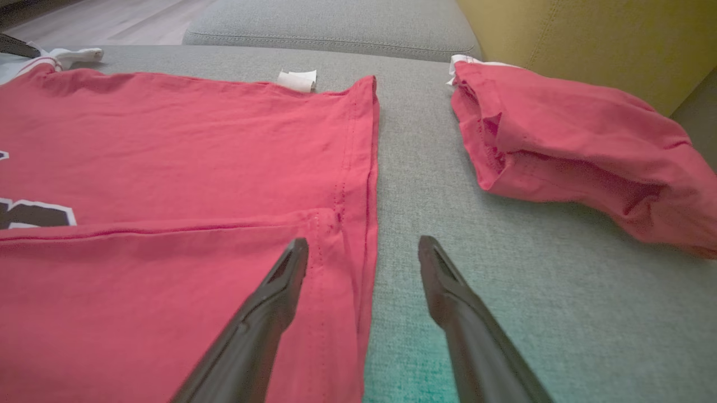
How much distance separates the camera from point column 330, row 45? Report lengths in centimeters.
I'd estimate 44.4 centimeters.

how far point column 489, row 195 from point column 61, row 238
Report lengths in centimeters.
Somewhere around 21.8 centimeters.

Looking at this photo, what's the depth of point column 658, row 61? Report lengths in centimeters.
Around 36.5 centimeters.

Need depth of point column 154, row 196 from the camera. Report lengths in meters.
Looks like 0.143 meters.

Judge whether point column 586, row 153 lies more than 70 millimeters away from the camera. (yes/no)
yes

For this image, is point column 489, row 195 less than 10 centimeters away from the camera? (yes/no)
no

